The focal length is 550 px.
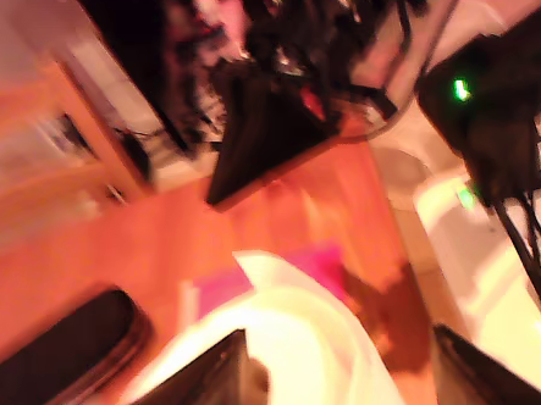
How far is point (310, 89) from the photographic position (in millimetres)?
319

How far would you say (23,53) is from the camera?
4.248 feet

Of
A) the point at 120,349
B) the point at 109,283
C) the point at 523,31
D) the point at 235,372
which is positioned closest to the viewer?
the point at 235,372

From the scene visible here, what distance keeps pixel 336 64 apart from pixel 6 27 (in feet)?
3.81

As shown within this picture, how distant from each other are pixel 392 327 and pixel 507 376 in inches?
14.52

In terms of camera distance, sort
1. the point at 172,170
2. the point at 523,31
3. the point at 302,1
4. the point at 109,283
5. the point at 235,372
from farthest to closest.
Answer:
the point at 172,170 → the point at 109,283 → the point at 523,31 → the point at 302,1 → the point at 235,372

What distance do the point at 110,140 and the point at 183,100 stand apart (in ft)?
2.50

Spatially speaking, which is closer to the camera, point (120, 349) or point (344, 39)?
point (344, 39)

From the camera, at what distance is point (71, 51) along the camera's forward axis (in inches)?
55.44

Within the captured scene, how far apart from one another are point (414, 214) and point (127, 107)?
3.476 ft

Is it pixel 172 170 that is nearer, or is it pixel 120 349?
pixel 120 349

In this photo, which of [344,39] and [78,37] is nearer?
[344,39]

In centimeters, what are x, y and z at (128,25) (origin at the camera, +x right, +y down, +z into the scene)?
(-30.3, -38.2, 124.6)

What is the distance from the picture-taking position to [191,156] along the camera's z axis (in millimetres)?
1333

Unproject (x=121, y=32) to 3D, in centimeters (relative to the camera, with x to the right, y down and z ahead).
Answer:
(-30.2, -34.8, 118.2)

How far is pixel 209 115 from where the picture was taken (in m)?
1.46

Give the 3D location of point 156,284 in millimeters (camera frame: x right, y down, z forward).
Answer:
(-125, 91, 622)

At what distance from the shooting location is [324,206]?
23.63 inches

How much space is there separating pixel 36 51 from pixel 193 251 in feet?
3.05

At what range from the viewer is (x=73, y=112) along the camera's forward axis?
2.453 ft

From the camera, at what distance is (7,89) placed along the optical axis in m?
0.75

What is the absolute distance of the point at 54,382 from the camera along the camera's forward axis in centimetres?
51.9

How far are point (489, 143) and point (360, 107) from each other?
0.470 ft
